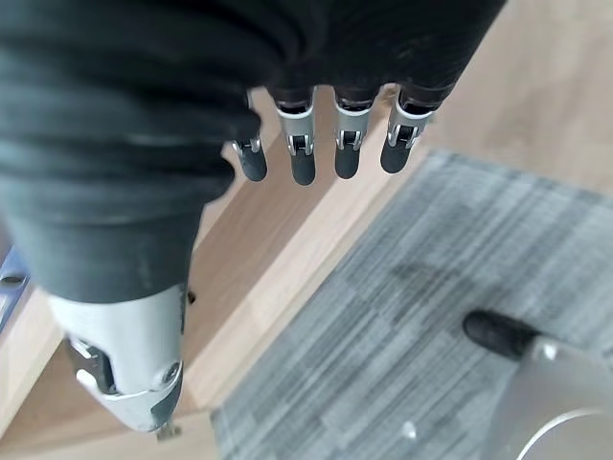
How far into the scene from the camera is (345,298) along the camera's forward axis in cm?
69.3

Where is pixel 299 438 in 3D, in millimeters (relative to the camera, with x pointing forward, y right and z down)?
(664, 16, 426)

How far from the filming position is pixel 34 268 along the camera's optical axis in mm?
60

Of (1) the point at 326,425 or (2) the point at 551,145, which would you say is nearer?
(2) the point at 551,145

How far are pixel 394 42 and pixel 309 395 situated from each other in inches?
28.41

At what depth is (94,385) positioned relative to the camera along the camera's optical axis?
9.1cm

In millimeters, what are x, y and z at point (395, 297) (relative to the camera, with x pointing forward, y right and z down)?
(639, 218, 113)

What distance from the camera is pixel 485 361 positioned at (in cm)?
53.6

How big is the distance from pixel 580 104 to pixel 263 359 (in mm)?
737

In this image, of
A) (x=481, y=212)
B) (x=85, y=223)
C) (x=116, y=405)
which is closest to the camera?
(x=85, y=223)

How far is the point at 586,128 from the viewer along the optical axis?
376 millimetres

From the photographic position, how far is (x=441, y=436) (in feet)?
1.768

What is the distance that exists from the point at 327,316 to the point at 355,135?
1.963 feet

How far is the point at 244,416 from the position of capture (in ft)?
2.443

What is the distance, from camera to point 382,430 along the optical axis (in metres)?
0.586

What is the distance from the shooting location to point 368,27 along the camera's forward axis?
0.059m

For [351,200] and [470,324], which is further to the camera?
[351,200]

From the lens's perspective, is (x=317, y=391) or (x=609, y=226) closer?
(x=609, y=226)

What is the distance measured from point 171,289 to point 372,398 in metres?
0.644

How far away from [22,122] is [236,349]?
749 millimetres

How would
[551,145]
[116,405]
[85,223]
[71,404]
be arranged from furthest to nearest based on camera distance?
[71,404] → [551,145] → [116,405] → [85,223]

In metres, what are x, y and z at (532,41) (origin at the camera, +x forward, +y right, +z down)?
(0.315, 0.254, -0.214)

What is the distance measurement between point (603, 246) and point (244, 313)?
70.2 cm
